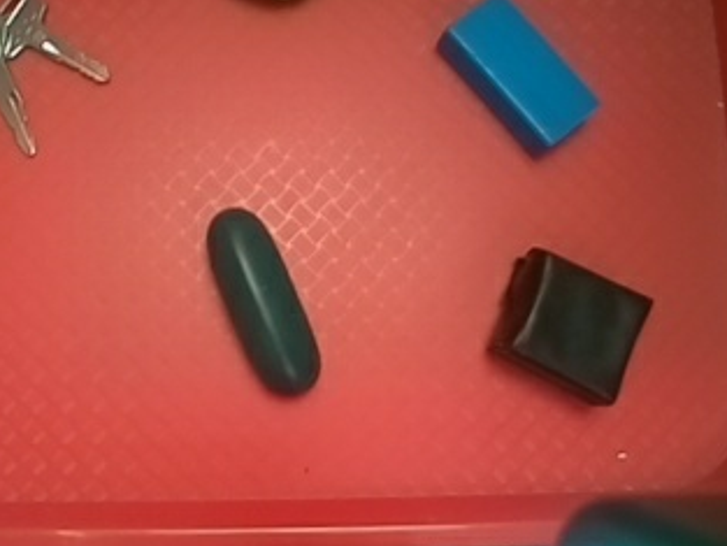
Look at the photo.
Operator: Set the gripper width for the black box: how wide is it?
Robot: For the black box, the width is 4.7 centimeters.
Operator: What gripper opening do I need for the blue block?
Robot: The true width of the blue block is 3.3 centimeters.
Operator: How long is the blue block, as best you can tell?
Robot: Taking its longest dimension, the blue block measures about 5.9 centimeters.
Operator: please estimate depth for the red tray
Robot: From the look of it, the red tray is 27.8 centimeters from the camera.
